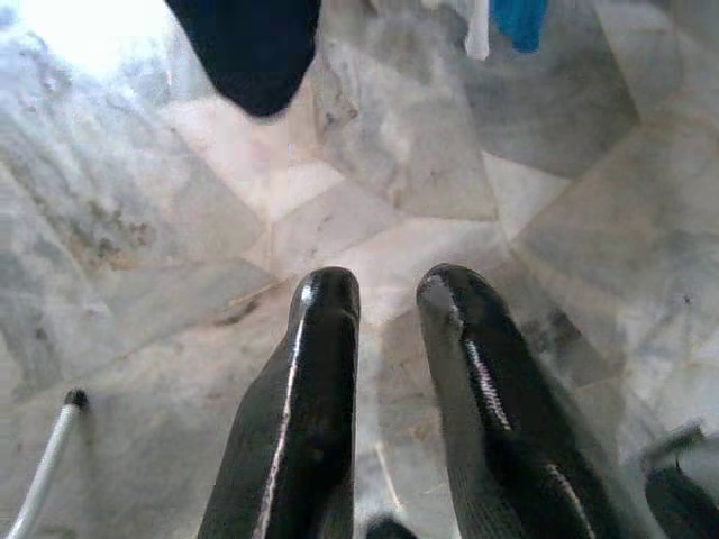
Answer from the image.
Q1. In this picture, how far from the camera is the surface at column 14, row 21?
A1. That's 111.7 cm.

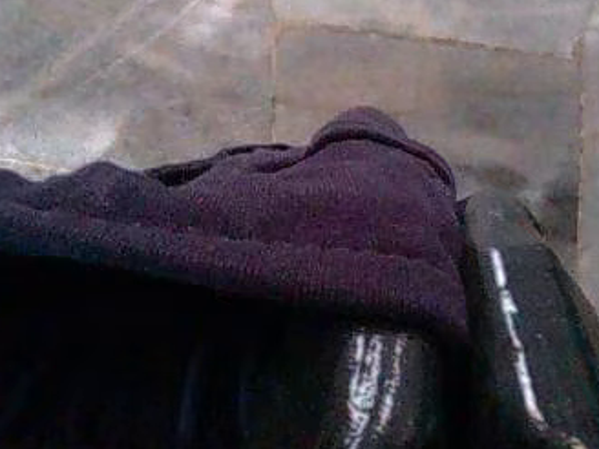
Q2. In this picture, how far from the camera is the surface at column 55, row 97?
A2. That's 73.0 cm.

